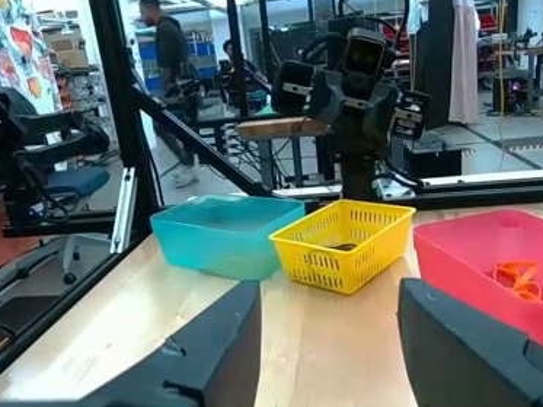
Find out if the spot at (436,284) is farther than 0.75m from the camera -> No
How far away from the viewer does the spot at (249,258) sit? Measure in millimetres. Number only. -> 549
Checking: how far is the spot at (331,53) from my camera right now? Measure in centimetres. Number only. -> 60.4
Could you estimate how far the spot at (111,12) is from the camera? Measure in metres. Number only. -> 0.719
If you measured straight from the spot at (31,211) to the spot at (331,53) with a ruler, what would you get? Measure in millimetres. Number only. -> 600
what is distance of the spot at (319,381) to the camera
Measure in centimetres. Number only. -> 35.4
